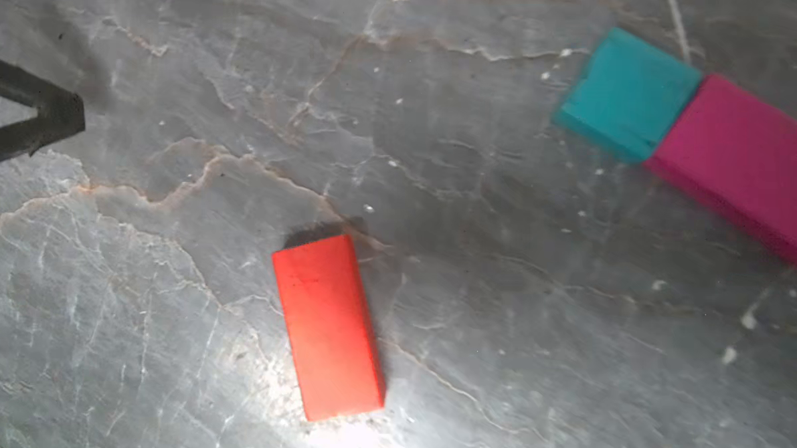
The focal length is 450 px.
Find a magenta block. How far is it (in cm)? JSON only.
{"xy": [781, 181], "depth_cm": 13.6}
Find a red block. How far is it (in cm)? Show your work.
Pixel: (318, 270)
Opposite edges: (290, 337), (369, 320)
Size in pixels = sqrt((369 - 290)^2 + (337 - 320)^2) = 81 px
True size: about 3.0 cm
Depth = focal length * true size / size in pixels = 450 * 3.0 / 81 = 16.7 cm
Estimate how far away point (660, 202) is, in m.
0.155
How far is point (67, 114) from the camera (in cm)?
17.6
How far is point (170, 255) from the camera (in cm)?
19.3
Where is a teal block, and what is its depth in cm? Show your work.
Pixel: (634, 89)
Opposite edges: (585, 70), (671, 125)
Size in pixels = sqrt((671 - 585)^2 + (125 - 70)^2) = 102 px
True size: about 3.1 cm
Depth = focal length * true size / size in pixels = 450 * 3.1 / 102 = 13.7 cm
